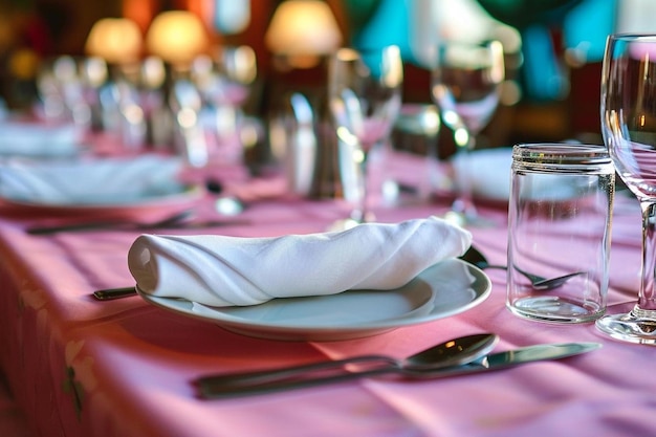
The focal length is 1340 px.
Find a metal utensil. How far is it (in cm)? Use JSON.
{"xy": [410, 374], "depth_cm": 80.3}
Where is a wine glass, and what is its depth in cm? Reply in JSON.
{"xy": [466, 107], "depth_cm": 135.7}
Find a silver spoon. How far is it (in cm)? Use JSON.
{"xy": [356, 367], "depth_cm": 81.3}
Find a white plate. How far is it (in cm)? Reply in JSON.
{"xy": [351, 306], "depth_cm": 92.1}
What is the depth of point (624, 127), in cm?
88.9
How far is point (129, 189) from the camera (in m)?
1.47
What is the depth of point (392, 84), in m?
1.29
